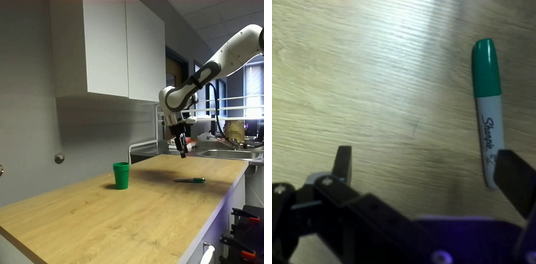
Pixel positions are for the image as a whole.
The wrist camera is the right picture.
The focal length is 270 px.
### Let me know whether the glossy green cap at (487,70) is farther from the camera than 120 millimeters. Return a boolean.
true

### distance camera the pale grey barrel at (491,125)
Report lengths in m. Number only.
0.250

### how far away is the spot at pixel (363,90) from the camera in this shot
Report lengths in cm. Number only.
25.9

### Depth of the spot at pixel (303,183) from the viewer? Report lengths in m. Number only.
0.264

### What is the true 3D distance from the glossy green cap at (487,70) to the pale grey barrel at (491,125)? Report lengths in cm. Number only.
4.8

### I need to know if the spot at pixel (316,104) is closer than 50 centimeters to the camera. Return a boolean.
true

